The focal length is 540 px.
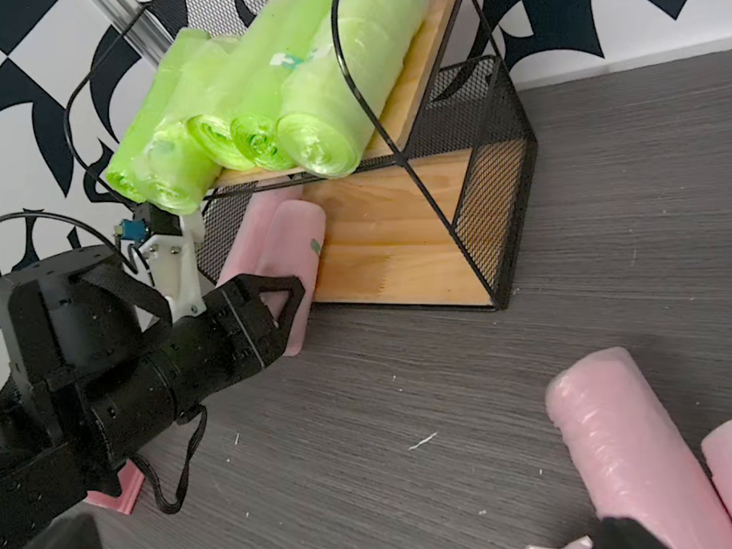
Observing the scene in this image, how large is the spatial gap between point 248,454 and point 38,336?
23.0 cm

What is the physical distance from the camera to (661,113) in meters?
0.422

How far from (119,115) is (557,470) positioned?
0.656 m

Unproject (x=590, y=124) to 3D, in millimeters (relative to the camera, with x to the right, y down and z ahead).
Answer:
(190, -120, 454)

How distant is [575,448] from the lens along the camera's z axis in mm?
299

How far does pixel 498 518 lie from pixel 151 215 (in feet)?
0.996

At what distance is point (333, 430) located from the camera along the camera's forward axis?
438 mm

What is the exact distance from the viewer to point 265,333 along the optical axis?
39.4 centimetres

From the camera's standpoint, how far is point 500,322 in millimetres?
405

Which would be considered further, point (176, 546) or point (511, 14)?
point (511, 14)

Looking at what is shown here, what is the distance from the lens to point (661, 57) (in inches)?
18.04

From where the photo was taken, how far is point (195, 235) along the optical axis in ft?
1.334

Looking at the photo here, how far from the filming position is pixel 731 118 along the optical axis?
1.272 feet

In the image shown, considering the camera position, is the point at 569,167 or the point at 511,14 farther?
the point at 511,14

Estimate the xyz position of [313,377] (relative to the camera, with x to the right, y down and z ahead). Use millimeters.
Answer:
(-47, 84, 481)

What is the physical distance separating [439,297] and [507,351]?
0.068 m

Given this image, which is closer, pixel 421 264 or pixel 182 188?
pixel 182 188
